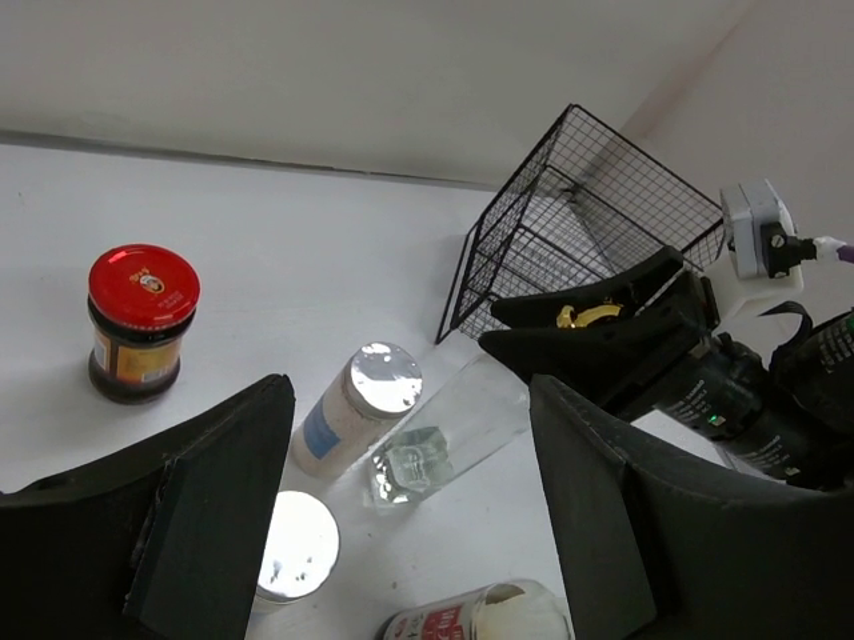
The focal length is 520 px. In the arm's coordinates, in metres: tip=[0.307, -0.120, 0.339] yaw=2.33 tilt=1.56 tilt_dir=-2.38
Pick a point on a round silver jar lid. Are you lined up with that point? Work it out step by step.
Round silver jar lid: pixel (383, 380)
Where the gripper would land if it went straight down: (217, 597)
Error right in the picture ≈ 0.061 m
Error up in the picture ≈ 0.121 m
Picture right, in the arm's axes = (cos(yaw), sin(yaw)) = (cos(2.33), sin(2.33)) = (-0.688, 0.725)
Picture up, in the arm's axes = (-sin(yaw), cos(yaw)) = (-0.725, -0.688)
Move = error right * picture right + error up * picture up = 0.061 * (-0.688, 0.725) + 0.121 * (-0.725, -0.688) = (-0.130, -0.039) m
Target = tip + move = (0.307, -0.120) + (-0.130, -0.039) = (0.177, -0.159) m
Length of the move = sqrt((-0.130)^2 + (-0.039)^2) = 0.136 m
Lined up (within 0.02 m)? 0.136 >= 0.02, so no
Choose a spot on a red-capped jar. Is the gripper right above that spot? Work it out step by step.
Red-capped jar: pixel (143, 287)
Where the gripper would land if it went straight down: (217, 597)
Error right in the picture ≈ -0.106 m
Error up in the picture ≈ 0.150 m
Picture right, in the arm's axes = (cos(yaw), sin(yaw)) = (cos(2.33), sin(2.33)) = (-0.688, 0.725)
Picture up, in the arm's axes = (-sin(yaw), cos(yaw)) = (-0.725, -0.688)
Move = error right * picture right + error up * picture up = -0.106 * (-0.688, 0.725) + 0.150 * (-0.725, -0.688) = (-0.036, -0.180) m
Target = tip + move = (0.307, -0.120) + (-0.036, -0.180) = (0.271, -0.300) m
Length of the move = sqrt((-0.036)^2 + (-0.180)^2) = 0.184 m
Lined up (within 0.02 m)? 0.184 >= 0.02, so no
